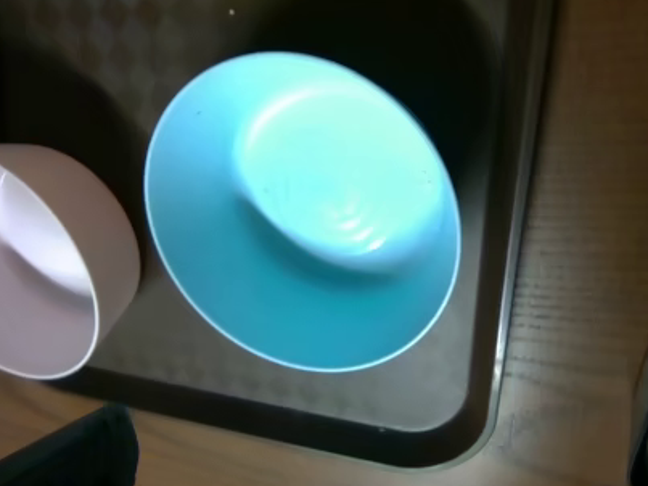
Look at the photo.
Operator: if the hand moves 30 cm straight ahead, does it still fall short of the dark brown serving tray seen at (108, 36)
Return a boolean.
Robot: false
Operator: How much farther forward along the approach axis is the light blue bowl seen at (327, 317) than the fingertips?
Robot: around 123 mm
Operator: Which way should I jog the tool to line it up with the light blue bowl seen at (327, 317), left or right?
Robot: left
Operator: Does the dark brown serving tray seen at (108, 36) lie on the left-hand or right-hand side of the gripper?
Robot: left
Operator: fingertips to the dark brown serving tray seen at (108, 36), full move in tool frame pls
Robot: left: 118 mm / up: 65 mm / forward: 169 mm
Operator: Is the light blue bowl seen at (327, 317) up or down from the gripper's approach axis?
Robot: down
